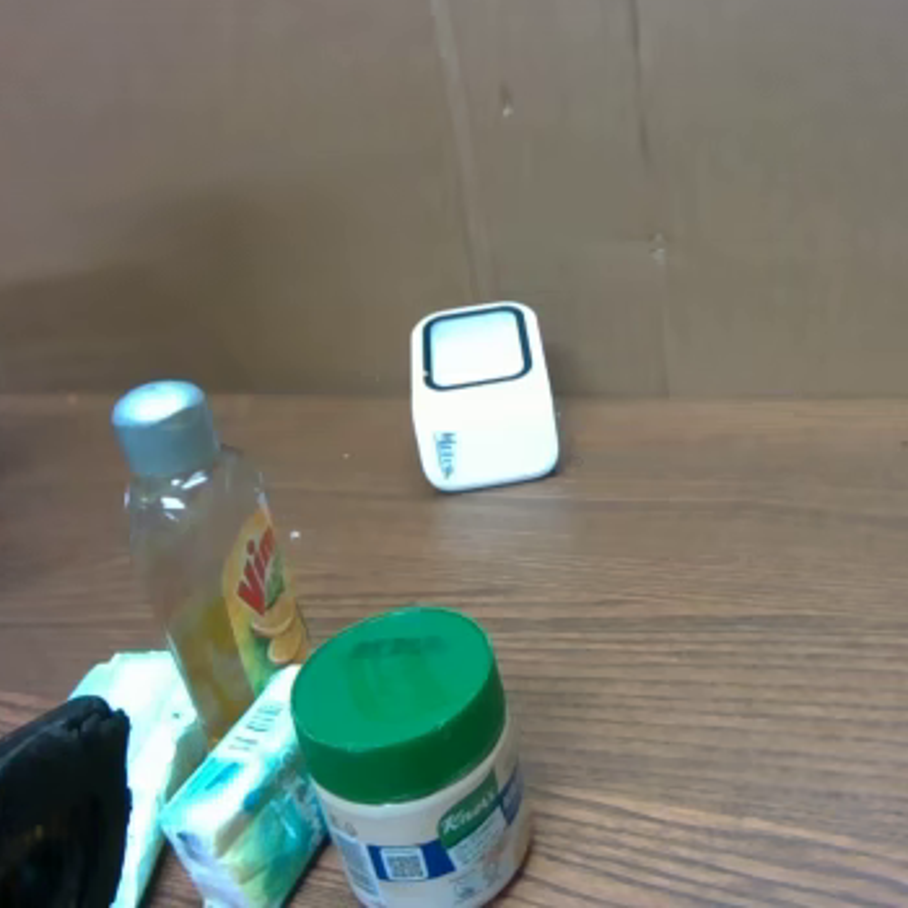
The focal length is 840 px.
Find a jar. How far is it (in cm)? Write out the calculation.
Location: (398, 691)
Edge pixels: (314, 785), (514, 740)
Span in pixels = sqrt((514 - 314)^2 + (785 - 740)^2) = 205 px
Real span: about 6.3 cm
Distance = focal length * real span / span in pixels = 840 * 6.3 / 205 = 25.8 cm
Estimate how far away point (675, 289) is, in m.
0.618
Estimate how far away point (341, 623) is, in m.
0.439
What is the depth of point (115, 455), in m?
0.693
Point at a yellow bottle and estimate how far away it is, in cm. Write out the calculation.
Location: (208, 561)
Edge pixels: (156, 382), (250, 703)
Span in pixels = sqrt((250 - 156)^2 + (703 - 382)^2) = 334 px
Real span: about 12.7 cm
Distance = focal length * real span / span in pixels = 840 * 12.7 / 334 = 31.9 cm
